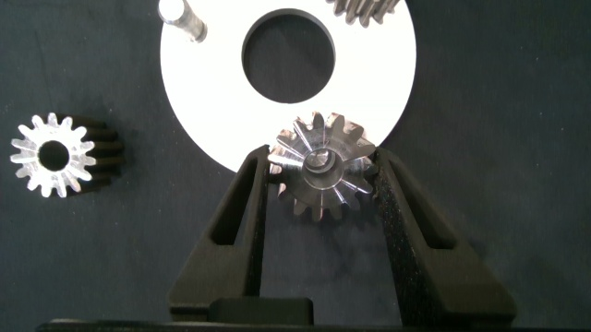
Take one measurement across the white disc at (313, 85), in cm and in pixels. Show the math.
Physical span: about 13.4 cm
Endpoints: (164, 85), (411, 85)
Span in pixels = 411 - 164 = 247 px
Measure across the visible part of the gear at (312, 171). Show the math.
Physical span: about 3.9 cm
Endpoints: (280, 188), (369, 142)
Span in pixels = sqrt((369 - 280)^2 + (188 - 142)^2) = 100 px
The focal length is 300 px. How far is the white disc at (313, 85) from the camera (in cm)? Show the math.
Depth = focal length * physical span / span in pixels = 300 * 13.4 / 247 = 16.3 cm
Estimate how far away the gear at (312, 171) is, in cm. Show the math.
Depth = focal length * physical span / span in pixels = 300 * 3.9 / 100 = 11.7 cm
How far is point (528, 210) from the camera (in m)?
0.18
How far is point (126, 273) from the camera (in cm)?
17.6
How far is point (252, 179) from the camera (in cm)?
10.4
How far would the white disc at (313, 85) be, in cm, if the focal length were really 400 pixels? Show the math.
Depth = focal length * physical span / span in pixels = 400 * 13.4 / 247 = 21.7 cm
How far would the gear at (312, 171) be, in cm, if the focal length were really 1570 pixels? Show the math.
Depth = focal length * physical span / span in pixels = 1570 * 3.9 / 100 = 61.2 cm
